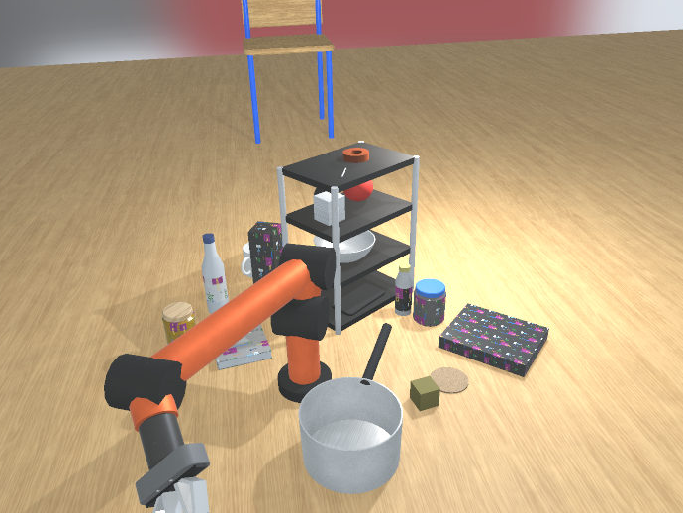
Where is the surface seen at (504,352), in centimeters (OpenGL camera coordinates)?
(38.7, -22.7, -141.0)

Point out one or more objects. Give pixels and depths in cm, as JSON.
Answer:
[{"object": "coaster", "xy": [450, 379], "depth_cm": 137.1}, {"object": "box", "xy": [264, 248], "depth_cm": 165.0}, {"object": "block", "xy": [325, 208], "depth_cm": 146.6}, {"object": "bottle", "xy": [403, 290], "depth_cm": 157.5}]

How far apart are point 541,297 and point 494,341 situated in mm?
317

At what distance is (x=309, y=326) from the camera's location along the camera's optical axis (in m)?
1.222

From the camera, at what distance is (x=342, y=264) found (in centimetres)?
157.0

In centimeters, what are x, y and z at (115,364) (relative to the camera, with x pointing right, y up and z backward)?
(-38.2, -18.3, -98.3)

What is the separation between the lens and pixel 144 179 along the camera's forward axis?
2.597 meters

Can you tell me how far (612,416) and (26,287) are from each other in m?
1.649

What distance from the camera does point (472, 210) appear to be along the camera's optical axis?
7.295 feet

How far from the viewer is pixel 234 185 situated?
250.7cm

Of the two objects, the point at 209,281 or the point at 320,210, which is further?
the point at 209,281

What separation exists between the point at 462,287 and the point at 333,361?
50.6 centimetres

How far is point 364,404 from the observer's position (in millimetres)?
1238

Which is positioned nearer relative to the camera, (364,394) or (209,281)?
(364,394)

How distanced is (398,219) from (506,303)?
0.628 meters

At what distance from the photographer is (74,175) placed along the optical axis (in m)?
2.664

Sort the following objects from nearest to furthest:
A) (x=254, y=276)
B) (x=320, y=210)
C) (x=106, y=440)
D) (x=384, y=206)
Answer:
(x=106, y=440) < (x=320, y=210) < (x=384, y=206) < (x=254, y=276)

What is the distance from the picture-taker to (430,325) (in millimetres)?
1558
